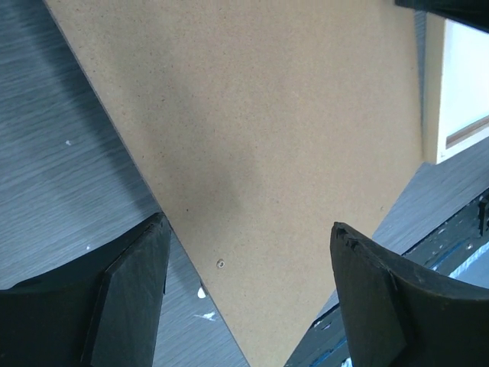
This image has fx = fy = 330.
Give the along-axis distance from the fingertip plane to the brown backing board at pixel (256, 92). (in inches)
Roughly 4.8 in ahead of the tips.
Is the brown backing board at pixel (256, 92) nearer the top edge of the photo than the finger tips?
Yes.
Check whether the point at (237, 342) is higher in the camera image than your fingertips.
No.
